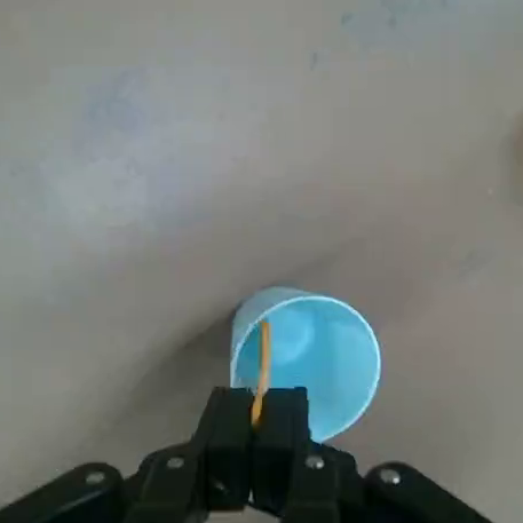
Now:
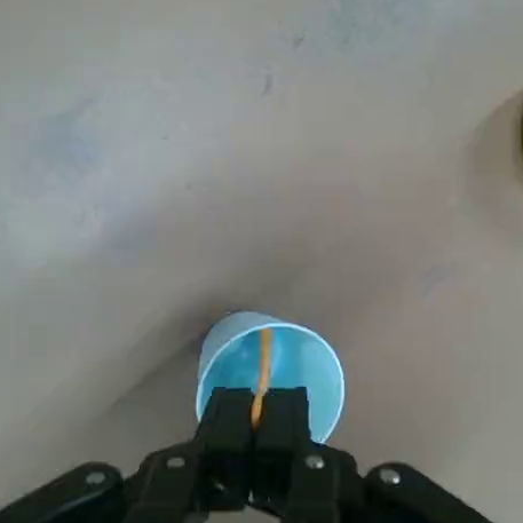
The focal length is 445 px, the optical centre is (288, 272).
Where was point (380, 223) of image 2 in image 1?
[418, 210]
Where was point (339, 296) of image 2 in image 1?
[373, 282]
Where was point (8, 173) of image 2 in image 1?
[57, 139]
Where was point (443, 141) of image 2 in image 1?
[484, 130]
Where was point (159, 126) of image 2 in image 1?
[205, 100]
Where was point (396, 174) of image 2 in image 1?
[436, 161]
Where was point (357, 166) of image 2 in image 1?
[397, 150]
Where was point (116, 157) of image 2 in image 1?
[161, 129]
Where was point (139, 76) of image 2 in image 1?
[187, 50]
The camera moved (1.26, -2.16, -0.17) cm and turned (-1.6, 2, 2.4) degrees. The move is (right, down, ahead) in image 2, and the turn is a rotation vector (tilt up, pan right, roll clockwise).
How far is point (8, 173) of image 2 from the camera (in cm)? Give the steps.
Same point in image 1: (57, 139)
Lens distortion: small
Without the rotation = (57, 139) rotated by (1.6, -2, -2.4) degrees = (29, 133)
Shift in y = 133 - 173 = -40 px
Pixels from centre = 133 - 272 = -139 px
Depth = (focal length * move down - pixels from centre * move ahead) / shift = (445 * (-2.16) - (-139) * (-0.17)) / (-40) = (-961.2 - 23.63) / (-40) = -984.83 / (-40) = 24.6 cm
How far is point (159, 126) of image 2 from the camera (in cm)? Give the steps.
Same point in image 1: (205, 100)
Lens distortion: small
Without the rotation = (205, 100) rotated by (1.6, -2, -2.4) degrees = (180, 88)
Shift in y = 88 - 126 = -38 px
Pixels from centre = 88 - 272 = -184 px
Depth = (focal length * move down - pixels from centre * move ahead) / shift = (445 * (-2.16) - (-184) * (-0.17)) / (-38) = (-961.2 - 31.28) / (-38) = -992.48 / (-38) = 26.1 cm
